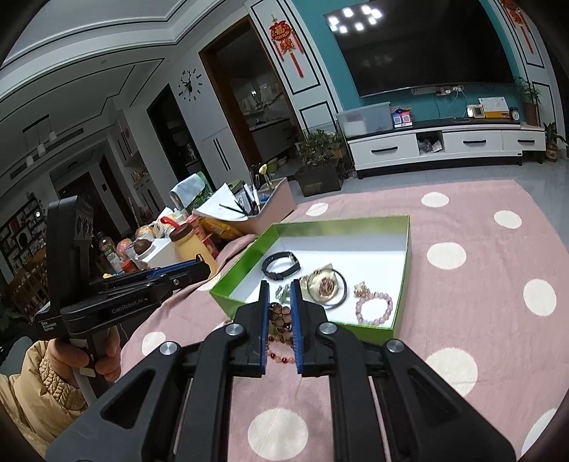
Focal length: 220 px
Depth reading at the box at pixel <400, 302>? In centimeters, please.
20 cm.
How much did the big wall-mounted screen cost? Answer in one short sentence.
I can't tell its price from the photo.
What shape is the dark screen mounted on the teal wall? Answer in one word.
Rectangular
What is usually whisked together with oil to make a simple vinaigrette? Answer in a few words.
Vinegar
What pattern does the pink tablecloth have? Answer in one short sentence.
It has large white polka dots.
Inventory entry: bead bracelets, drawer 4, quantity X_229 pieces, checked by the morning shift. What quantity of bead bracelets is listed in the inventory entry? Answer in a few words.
X_229 pieces
